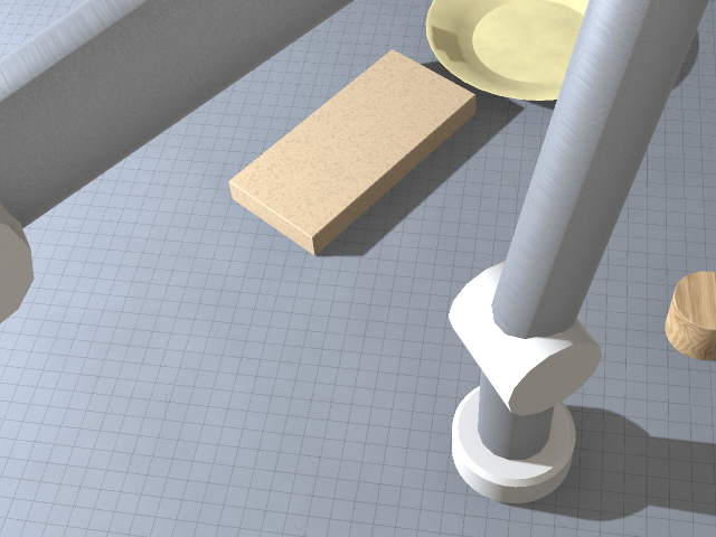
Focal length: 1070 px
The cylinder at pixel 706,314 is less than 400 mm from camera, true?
no
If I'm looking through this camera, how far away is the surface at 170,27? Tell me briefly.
358 mm from the camera.
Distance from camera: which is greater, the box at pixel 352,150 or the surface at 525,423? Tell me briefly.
The box at pixel 352,150, it's more distant.
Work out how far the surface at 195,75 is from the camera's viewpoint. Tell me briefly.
Its depth is about 367 mm.
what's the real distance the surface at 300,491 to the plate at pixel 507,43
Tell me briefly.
~520 mm
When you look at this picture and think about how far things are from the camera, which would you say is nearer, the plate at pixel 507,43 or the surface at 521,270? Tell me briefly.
Looks like the surface at 521,270.
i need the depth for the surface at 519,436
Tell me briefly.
Roughly 740 mm.
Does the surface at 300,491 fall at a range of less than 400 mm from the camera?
no
